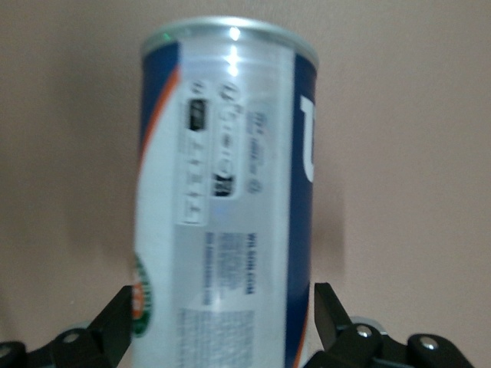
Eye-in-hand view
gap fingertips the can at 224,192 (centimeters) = 8.2
